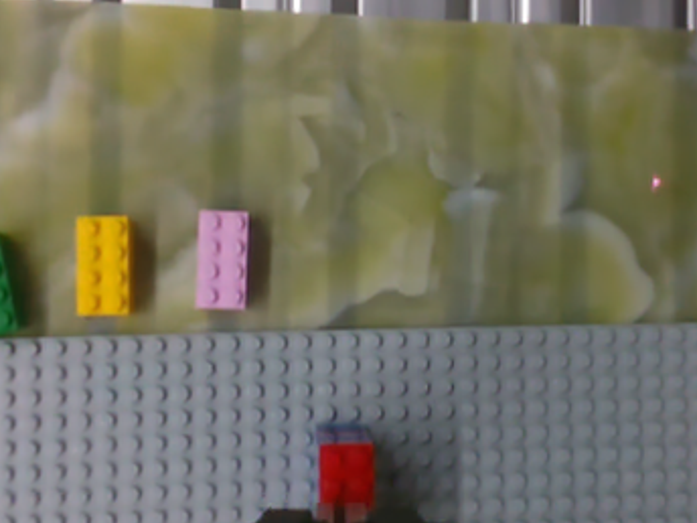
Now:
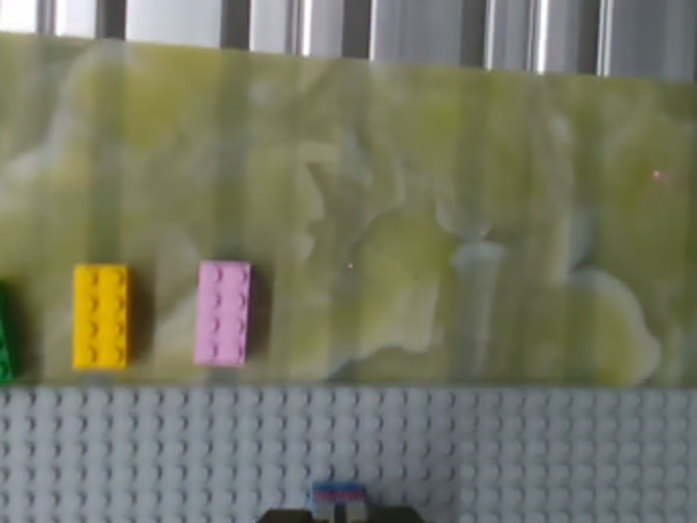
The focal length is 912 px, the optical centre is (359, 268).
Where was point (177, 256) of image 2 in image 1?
[176, 208]
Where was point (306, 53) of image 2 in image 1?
[297, 11]
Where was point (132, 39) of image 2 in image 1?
[128, 1]
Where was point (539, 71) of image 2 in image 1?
[524, 23]
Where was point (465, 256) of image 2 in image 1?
[457, 202]
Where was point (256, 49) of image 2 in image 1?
[248, 8]
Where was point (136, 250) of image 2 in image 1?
[137, 203]
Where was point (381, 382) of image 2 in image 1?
[380, 324]
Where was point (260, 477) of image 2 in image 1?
[263, 420]
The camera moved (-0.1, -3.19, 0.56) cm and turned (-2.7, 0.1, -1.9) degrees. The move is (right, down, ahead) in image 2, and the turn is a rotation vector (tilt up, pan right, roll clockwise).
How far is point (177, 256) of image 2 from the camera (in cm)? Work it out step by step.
Match in image 1: (176, 208)
Lens distortion: small
Corrected for the turn = (176, 208) rotated by (2.7, -0.1, 1.9) degrees = (176, 159)
Shift in y = 159 − 256 = -97 px
Pixels from centre = 159 − 268 = -109 px
Depth = (focal length × move down − pixels from centre × move ahead) ÷ shift = (912 × (-3.19) − (-109) × 0.56) ÷ (-97) = (-2909.28 − (-61.04)) ÷ (-97) = -2848.24 ÷ (-97) = 29.4 cm
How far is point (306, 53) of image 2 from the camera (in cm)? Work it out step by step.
Match in image 1: (297, 11)
Lens distortion: small
Corrected for the turn = (297, 11) rotated by (2.7, -0.1, 1.9) degrees = (304, -38)
Shift in y = -38 − 53 = -91 px
Pixels from centre = -38 − 268 = -306 px
Depth = (focal length × move down − pixels from centre × move ahead) ÷ shift = (912 × (-3.19) − (-306) × 0.56) ÷ (-91) = (-2909.28 − (-171.36)) ÷ (-91) = -2737.92 ÷ (-91) = 30.1 cm
